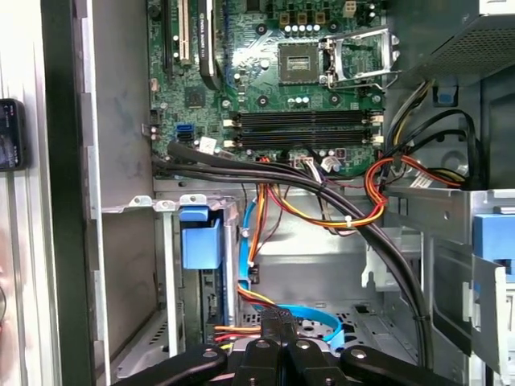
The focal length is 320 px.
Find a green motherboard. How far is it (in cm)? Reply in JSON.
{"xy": [269, 102], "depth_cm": 33.7}
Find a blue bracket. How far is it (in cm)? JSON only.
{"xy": [201, 232], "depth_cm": 20.3}
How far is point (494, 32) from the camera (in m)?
0.213
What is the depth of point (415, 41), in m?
0.272
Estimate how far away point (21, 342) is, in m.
0.380
